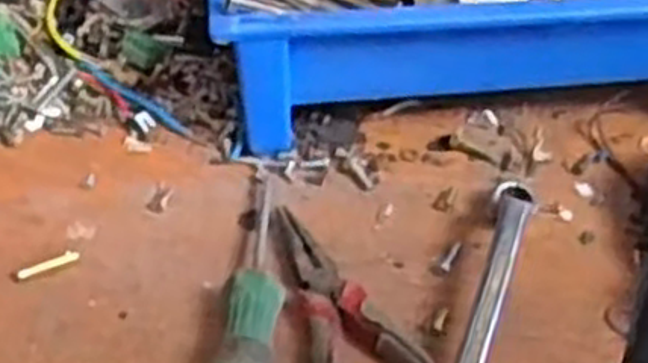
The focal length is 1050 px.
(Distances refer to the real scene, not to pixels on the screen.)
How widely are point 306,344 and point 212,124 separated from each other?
0.174m

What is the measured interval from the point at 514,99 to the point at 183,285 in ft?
0.758

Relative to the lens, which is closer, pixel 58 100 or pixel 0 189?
pixel 0 189

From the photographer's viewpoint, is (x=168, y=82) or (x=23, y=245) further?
(x=168, y=82)

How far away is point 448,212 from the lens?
1.814ft

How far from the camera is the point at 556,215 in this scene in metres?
0.553

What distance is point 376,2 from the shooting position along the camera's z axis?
1.809ft

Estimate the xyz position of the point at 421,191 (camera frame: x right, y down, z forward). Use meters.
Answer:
(0.052, 0.005, 0.566)

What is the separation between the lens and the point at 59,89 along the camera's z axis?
61.4 centimetres

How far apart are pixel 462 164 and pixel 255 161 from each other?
0.115 metres

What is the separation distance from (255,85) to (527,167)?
0.156 meters

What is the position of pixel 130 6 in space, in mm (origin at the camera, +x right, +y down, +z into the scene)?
(-125, -113, 684)

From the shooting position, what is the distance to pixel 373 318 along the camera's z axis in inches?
18.79

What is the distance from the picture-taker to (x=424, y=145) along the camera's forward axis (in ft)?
1.956

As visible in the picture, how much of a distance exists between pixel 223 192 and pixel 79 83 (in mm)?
124

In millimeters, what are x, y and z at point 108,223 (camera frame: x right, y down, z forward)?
(-110, 21, 540)

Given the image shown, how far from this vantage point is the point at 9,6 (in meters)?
0.654

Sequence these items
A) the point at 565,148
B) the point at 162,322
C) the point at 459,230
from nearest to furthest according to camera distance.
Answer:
the point at 162,322 → the point at 459,230 → the point at 565,148

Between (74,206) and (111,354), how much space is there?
10.4 cm

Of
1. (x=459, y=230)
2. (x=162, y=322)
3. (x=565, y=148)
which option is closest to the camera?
(x=162, y=322)

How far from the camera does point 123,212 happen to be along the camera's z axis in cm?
54.6

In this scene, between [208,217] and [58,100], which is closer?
[208,217]

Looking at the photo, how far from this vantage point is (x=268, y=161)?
1.891 feet
